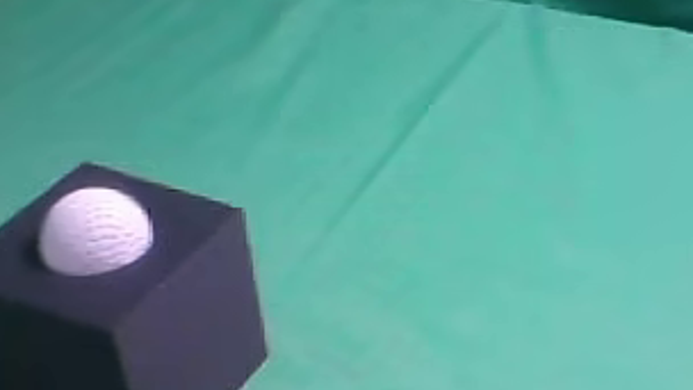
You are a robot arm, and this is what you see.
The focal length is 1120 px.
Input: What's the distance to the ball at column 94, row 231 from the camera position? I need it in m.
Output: That's 0.417 m.
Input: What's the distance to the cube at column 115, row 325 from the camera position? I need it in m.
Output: That's 0.394 m.
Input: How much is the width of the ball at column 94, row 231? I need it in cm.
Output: 4.0 cm, roughly.
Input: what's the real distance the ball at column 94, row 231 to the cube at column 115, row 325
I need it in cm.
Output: approx 4.4 cm
